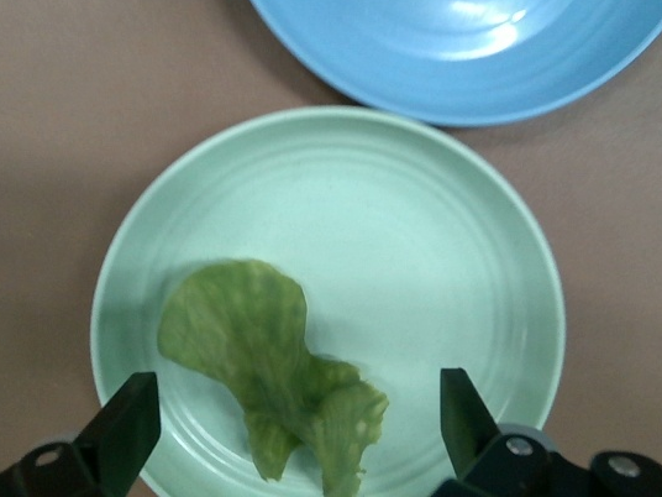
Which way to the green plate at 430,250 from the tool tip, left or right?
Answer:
right
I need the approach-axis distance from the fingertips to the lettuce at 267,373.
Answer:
approx. 35mm
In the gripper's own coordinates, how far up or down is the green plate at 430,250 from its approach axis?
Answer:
up by 33mm
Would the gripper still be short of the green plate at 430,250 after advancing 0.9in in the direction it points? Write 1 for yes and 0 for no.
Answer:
1
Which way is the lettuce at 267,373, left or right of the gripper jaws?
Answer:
left
